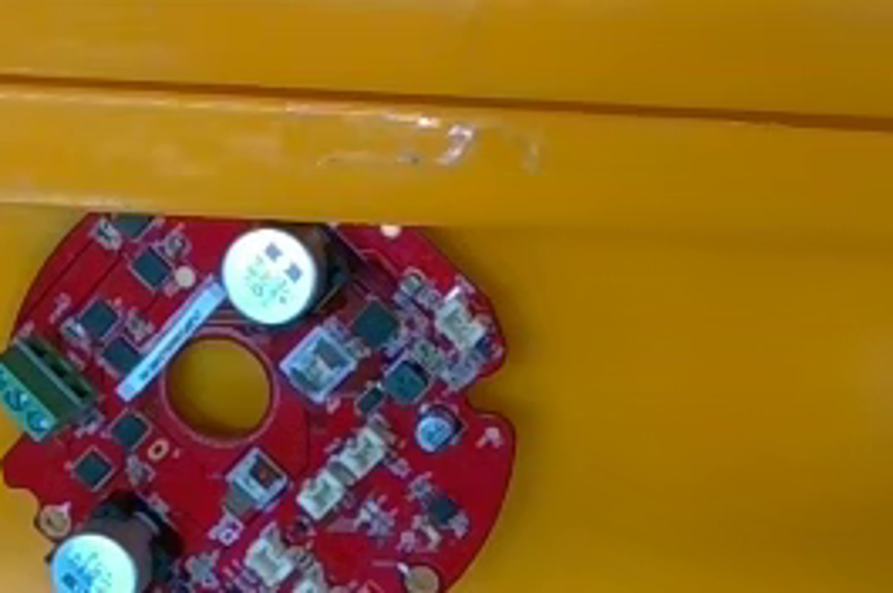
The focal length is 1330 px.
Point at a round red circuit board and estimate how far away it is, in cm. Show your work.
Position in the image: (257, 436)
Edges: (19, 429), (513, 452)
Apparent span = √((513 - 19)² + (452 - 429)²) = 495 px
True span ≈ 8.5 cm
Depth = focal length × true span / apparent span = 1330 × 8.5 / 495 = 22.8 cm
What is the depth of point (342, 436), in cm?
22.9
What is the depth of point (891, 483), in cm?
25.0
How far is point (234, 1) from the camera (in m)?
0.154
